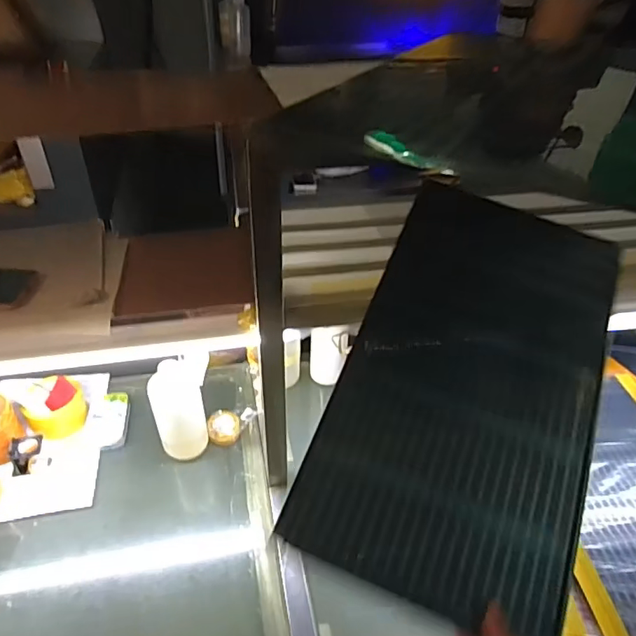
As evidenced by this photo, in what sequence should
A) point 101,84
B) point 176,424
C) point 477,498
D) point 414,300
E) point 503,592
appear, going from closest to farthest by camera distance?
point 503,592 → point 477,498 → point 414,300 → point 176,424 → point 101,84

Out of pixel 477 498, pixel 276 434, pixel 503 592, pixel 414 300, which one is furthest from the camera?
pixel 276 434

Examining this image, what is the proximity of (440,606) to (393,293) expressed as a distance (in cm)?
30.9

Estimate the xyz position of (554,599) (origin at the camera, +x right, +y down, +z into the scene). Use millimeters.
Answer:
(201, 242, 415)

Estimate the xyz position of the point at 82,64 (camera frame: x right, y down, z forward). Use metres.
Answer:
(-0.999, -1.052, 2.164)

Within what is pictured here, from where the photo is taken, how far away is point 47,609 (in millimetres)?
570

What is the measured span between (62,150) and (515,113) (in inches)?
56.53

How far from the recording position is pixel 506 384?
20.67 inches

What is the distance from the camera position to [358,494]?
17.50 inches

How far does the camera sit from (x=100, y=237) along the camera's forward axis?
2.275 ft

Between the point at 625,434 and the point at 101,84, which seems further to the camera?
the point at 101,84

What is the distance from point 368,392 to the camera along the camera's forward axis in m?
0.499

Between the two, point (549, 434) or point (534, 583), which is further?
point (549, 434)

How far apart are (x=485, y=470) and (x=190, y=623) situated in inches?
15.91

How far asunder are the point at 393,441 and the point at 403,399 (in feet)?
0.152

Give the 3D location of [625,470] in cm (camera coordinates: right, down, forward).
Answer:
(47.6, 24.1, 78.3)

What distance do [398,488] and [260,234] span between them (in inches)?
10.88

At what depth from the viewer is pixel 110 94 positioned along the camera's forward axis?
2.425 meters

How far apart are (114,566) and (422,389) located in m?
0.473

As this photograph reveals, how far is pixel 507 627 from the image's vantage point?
398 millimetres

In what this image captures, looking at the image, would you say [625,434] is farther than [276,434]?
Yes

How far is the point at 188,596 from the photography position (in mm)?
597

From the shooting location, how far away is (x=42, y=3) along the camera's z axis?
75.58 inches
